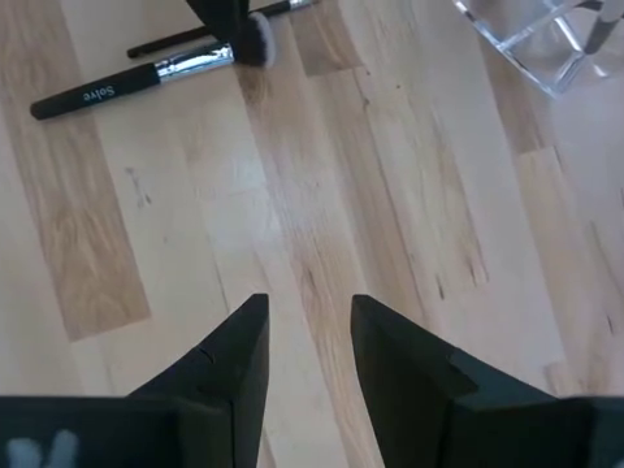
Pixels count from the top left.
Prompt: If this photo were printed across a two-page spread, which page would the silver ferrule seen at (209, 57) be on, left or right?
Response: Left

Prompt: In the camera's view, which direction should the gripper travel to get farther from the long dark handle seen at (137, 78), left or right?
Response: Right

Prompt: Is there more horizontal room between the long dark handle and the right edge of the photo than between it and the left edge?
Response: Yes

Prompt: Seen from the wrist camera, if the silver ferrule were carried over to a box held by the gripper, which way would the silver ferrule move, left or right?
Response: Right

